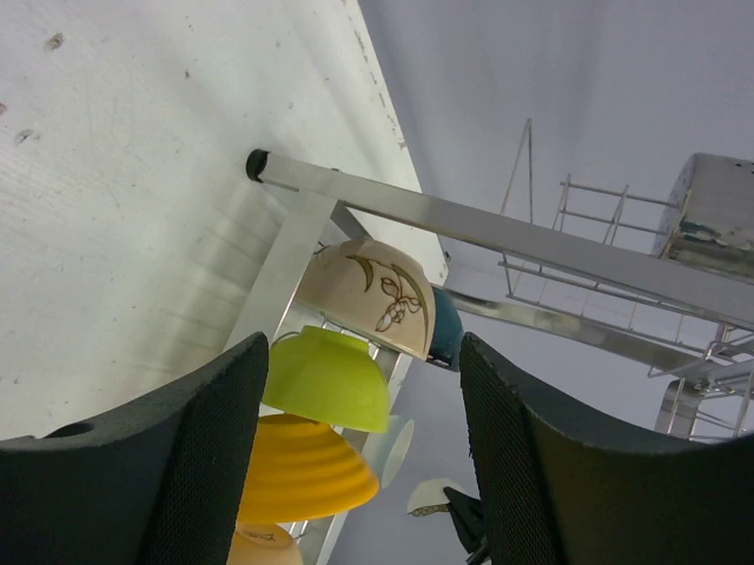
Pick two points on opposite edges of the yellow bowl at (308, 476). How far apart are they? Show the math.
Actual span ~ 5.7 cm
Edge pixels: (308, 420), (308, 518)
Apparent span = 518 - 420 = 98 px
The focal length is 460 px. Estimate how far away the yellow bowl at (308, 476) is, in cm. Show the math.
Depth = focal length * actual span / apparent span = 460 * 5.7 / 98 = 26.8 cm
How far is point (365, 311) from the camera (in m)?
0.28
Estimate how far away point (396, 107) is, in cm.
49.0
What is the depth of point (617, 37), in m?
0.32
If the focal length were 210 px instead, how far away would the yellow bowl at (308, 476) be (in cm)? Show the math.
Depth = focal length * actual span / apparent span = 210 * 5.7 / 98 = 12.2 cm
